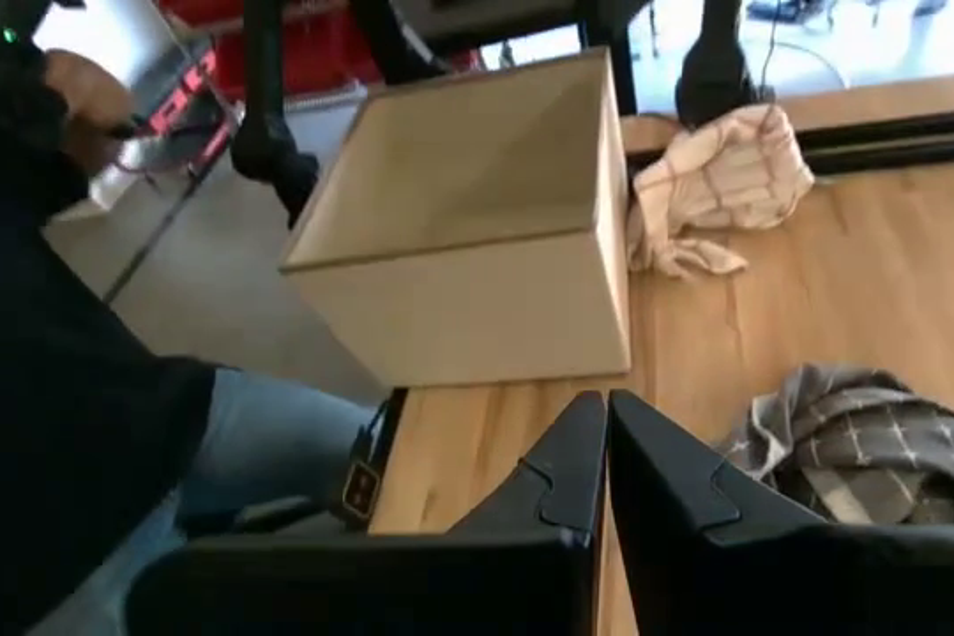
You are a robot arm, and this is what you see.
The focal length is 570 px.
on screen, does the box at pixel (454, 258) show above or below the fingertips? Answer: above
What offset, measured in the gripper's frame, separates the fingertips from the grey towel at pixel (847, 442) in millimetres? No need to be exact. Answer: 215 mm right / 187 mm down / 281 mm forward
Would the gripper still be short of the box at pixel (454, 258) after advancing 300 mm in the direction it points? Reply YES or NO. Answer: YES
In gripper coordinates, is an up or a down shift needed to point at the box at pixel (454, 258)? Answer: down
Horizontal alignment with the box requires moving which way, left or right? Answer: left
